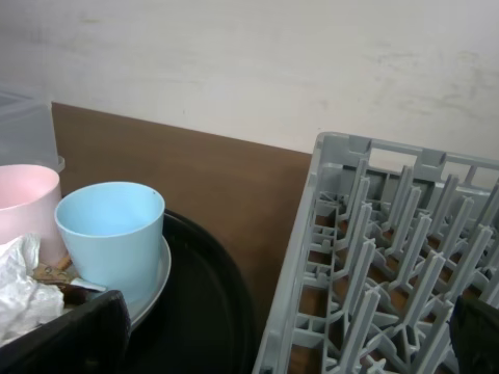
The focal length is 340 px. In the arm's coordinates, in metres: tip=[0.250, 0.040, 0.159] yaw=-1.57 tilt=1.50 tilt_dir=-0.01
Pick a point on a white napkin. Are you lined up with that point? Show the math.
White napkin: at (7, 302)
Where the gripper would land, going straight down: below the picture
Gap right in the picture ≈ -0.171 m
Gap up in the picture ≈ 0.087 m
Picture right, in the arm's axes = (cos(yaw), sin(yaw)) = (cos(-1.57), sin(-1.57)) = (0.001, -1.000)
Picture up, in the arm's axes = (-sin(yaw), cos(yaw)) = (1.000, 0.001)
Move = gap right × picture right + gap up × picture up = -0.171 × (0.001, -1.000) + 0.087 × (1.000, 0.001) = (0.087, 0.171) m
Goal = tip + move = (0.250, 0.040) + (0.087, 0.171) = (0.337, 0.211) m
Distance to move = √(0.087² + 0.171²) = 0.192 m
Lined up (within 0.02 m)? 0.192 ≥ 0.02, so no
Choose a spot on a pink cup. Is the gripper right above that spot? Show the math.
Pink cup: at (10, 196)
Where the gripper would land, going straight down: below the picture
Gap right in the picture ≈ -0.233 m
Gap up in the picture ≈ 0.183 m
Picture right, in the arm's axes = (cos(yaw), sin(yaw)) = (cos(-1.57), sin(-1.57)) = (0.001, -1.000)
Picture up, in the arm's axes = (-sin(yaw), cos(yaw)) = (1.000, 0.001)
Move = gap right × picture right + gap up × picture up = -0.233 × (0.001, -1.000) + 0.183 × (1.000, 0.001) = (0.183, 0.233) m
Goal = tip + move = (0.250, 0.040) + (0.183, 0.233) = (0.433, 0.273) m
Distance to move = √(0.183² + 0.233²) = 0.296 m
Lined up (within 0.02 m)? 0.296 ≥ 0.02, so no
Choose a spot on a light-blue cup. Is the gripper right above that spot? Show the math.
Light-blue cup: at (109, 214)
Where the gripper would land, going straight down: below the picture
Gap right in the picture ≈ -0.145 m
Gap up in the picture ≈ 0.178 m
Picture right, in the arm's axes = (cos(yaw), sin(yaw)) = (cos(-1.57), sin(-1.57)) = (0.001, -1.000)
Picture up, in the arm's axes = (-sin(yaw), cos(yaw)) = (1.000, 0.001)
Move = gap right × picture right + gap up × picture up = -0.145 × (0.001, -1.000) + 0.178 × (1.000, 0.001) = (0.178, 0.145) m
Goal = tip + move = (0.250, 0.040) + (0.178, 0.145) = (0.428, 0.185) m
Distance to move = √(0.178² + 0.145²) = 0.230 m
Lined up (within 0.02 m)? 0.230 ≥ 0.02, so no
